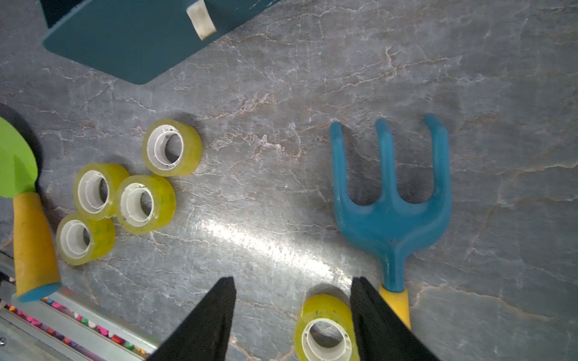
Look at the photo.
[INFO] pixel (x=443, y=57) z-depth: 14.5 cm
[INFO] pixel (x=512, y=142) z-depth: 13.8 cm
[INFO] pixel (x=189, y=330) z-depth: 6.4 cm
